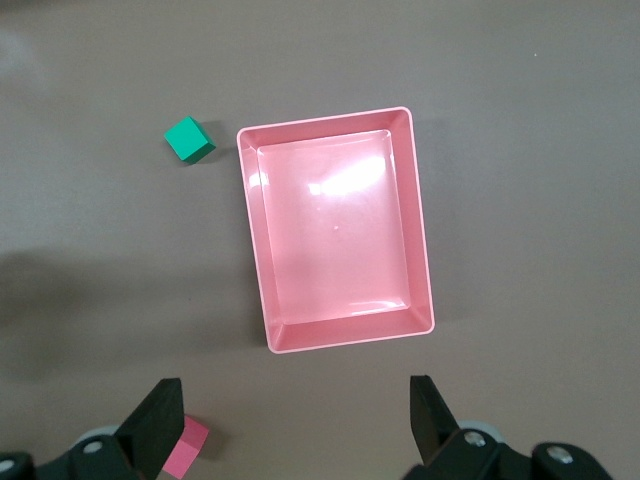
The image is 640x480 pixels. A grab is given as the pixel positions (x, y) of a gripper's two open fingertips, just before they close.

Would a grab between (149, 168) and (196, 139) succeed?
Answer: No

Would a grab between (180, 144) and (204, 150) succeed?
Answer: No

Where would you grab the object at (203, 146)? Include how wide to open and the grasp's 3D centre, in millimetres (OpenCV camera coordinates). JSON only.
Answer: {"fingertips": [[174, 155], [211, 129]], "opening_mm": 70, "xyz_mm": [-201, -155, 601]}

